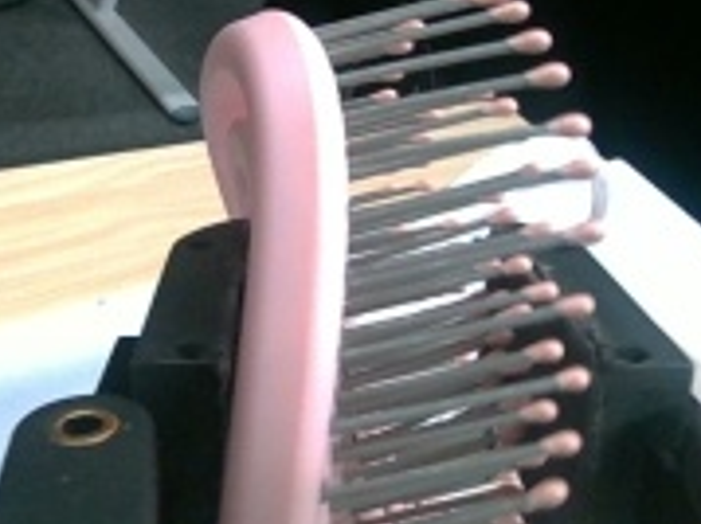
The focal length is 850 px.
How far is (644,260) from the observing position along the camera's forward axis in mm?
492

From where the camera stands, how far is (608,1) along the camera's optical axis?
1.359 meters

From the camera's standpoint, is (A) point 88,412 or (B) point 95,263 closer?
(A) point 88,412

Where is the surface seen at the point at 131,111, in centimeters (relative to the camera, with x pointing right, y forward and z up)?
(-41.2, 156.2, 28.3)

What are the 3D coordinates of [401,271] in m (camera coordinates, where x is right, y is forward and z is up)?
(0.005, 0.089, -0.001)

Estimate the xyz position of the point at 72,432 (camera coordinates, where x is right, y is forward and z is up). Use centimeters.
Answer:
(-2.4, 7.2, -1.5)

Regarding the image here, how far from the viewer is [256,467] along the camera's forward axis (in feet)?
0.241

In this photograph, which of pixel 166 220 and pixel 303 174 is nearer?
pixel 303 174

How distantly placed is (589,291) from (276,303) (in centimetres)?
3.6

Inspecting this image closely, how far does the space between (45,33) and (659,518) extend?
1743 millimetres

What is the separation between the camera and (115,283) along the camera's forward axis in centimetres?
33.7

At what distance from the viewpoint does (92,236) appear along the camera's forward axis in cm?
35.1

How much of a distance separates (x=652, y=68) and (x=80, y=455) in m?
1.377

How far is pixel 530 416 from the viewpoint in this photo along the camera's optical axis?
82 mm

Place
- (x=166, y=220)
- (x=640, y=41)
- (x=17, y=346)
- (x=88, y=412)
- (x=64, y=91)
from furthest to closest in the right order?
(x=64, y=91) > (x=640, y=41) > (x=166, y=220) > (x=17, y=346) > (x=88, y=412)

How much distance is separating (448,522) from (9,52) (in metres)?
1.651

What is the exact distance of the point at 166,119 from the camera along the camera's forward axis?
5.215 feet

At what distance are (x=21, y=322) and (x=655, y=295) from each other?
1.092 feet

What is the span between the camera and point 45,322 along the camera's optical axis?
0.289 metres

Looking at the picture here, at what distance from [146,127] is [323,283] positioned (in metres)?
1.542

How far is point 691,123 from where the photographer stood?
4.223 ft

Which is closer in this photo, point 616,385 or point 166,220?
point 616,385

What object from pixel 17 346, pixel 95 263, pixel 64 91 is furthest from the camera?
pixel 64 91
